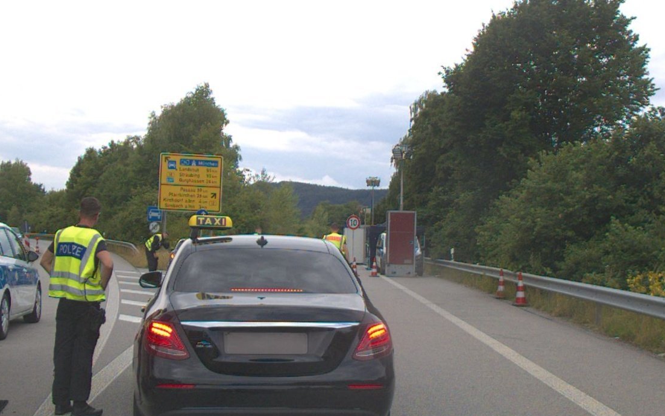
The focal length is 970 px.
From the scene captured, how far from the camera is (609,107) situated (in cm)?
4044

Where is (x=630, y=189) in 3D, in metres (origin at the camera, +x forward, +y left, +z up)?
(24.06, -7.29, 0.44)

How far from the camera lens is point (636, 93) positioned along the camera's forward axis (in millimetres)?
41702

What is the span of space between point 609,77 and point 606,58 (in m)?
1.40

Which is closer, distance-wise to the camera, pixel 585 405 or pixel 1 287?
pixel 585 405

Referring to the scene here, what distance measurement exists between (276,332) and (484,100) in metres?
37.7

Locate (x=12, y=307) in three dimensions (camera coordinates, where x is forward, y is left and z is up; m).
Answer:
(16.27, 5.40, -1.59)

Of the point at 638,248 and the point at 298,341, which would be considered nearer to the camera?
the point at 298,341

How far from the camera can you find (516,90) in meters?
40.9

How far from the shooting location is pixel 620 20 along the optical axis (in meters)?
42.8

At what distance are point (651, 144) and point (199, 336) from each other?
64.7 feet

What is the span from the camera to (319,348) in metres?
6.29

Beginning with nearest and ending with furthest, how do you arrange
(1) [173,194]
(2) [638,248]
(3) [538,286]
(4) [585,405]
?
(4) [585,405], (2) [638,248], (3) [538,286], (1) [173,194]

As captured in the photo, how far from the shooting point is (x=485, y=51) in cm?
4179

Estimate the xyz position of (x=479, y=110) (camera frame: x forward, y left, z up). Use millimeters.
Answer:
(43149, -6429, 4080)

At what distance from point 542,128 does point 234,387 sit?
38.0 metres

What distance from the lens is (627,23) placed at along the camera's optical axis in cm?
4312

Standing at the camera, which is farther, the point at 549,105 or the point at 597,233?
the point at 549,105

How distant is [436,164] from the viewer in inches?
2354

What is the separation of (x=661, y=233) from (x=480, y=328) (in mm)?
7002

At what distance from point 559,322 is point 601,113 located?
23107 millimetres

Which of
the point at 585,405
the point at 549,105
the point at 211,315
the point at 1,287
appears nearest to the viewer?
the point at 211,315

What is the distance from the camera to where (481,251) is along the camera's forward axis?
3716 centimetres
